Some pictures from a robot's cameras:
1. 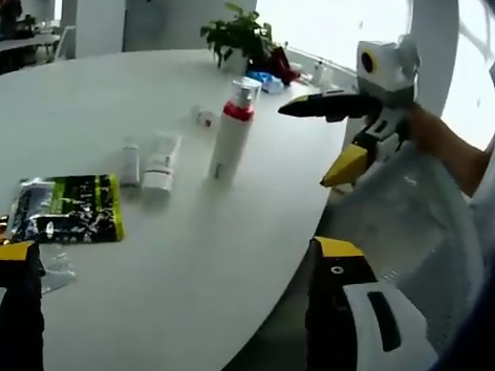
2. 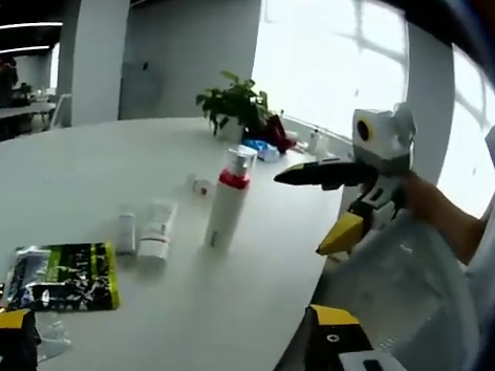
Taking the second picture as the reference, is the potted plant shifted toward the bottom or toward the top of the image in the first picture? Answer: Toward the top.
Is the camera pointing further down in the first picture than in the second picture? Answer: Yes.
